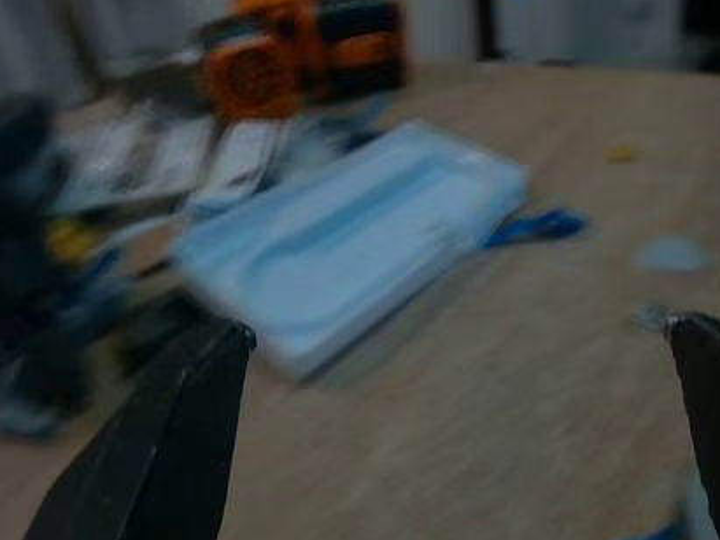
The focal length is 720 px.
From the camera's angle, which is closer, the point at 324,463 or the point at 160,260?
the point at 324,463

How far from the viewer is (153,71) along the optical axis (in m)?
0.74

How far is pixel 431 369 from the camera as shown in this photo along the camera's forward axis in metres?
0.34

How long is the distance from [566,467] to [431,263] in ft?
0.49

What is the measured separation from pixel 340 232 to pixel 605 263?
152 millimetres

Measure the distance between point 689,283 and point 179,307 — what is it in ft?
0.89

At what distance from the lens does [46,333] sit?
0.39 metres

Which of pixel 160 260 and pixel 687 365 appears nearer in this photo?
pixel 687 365

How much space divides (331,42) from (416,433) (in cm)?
40.9

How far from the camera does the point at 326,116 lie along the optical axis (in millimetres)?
617

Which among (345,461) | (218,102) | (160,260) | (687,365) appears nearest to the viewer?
(687,365)

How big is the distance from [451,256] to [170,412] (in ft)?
1.08

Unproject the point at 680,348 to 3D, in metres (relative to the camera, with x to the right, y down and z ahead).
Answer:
(0.049, 0.012, 0.106)

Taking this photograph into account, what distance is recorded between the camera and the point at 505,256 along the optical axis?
0.40m

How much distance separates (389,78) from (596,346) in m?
0.38

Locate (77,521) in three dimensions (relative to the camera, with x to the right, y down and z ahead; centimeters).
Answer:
(-2.6, 2.3, 6.9)

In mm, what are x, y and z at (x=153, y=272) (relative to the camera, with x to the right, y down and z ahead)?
(-131, 1, 470)

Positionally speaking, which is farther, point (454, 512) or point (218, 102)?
point (218, 102)

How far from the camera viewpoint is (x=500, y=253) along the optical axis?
40.1 cm

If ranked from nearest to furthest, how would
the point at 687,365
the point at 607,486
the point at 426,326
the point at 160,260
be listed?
the point at 687,365, the point at 607,486, the point at 426,326, the point at 160,260

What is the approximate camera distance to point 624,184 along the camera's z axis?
430 millimetres

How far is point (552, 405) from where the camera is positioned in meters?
0.30

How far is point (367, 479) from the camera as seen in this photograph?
0.29 metres
